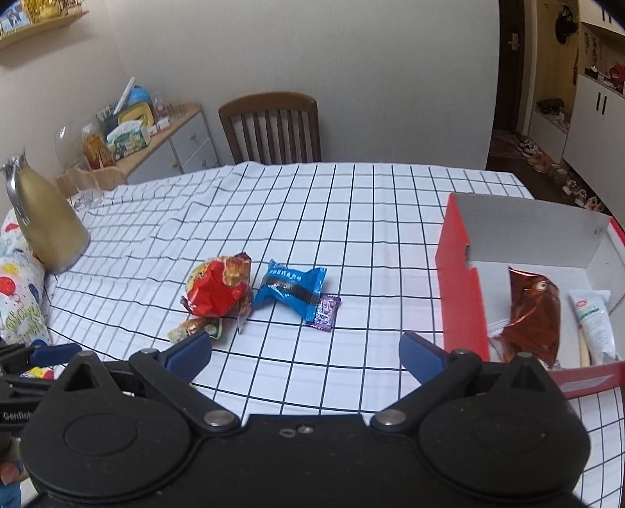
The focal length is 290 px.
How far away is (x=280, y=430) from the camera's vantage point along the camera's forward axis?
0.053m

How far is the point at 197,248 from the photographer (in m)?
0.440

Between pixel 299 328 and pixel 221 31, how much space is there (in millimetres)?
1135

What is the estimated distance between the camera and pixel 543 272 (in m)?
0.306

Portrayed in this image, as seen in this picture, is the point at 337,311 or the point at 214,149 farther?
the point at 214,149

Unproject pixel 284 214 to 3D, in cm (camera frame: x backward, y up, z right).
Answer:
(-46.4, 8.4, -3.7)

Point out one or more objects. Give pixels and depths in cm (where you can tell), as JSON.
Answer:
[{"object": "brown-red packet", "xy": [533, 312], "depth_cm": 20.1}, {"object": "blue wrapper", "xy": [290, 289], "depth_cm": 31.7}, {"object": "red box", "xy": [459, 274], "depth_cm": 24.5}, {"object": "cluttered sideboard", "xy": [156, 136], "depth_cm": 87.7}, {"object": "gold jug", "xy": [47, 226]}, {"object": "white tube", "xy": [594, 324]}]

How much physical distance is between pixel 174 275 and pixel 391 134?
3.399 feet

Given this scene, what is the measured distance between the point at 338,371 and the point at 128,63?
4.734 ft

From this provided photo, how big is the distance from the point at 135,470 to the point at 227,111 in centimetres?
124.5

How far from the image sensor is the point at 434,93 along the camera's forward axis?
914 mm

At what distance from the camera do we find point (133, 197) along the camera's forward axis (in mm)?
603

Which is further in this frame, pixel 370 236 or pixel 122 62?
pixel 122 62

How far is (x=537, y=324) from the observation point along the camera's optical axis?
198mm

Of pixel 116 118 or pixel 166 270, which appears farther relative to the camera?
pixel 116 118

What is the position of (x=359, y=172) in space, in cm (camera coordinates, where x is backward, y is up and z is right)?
(-52.3, 17.6, 9.9)

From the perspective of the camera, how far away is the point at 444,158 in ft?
3.670

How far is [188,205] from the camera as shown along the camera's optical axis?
0.530 metres
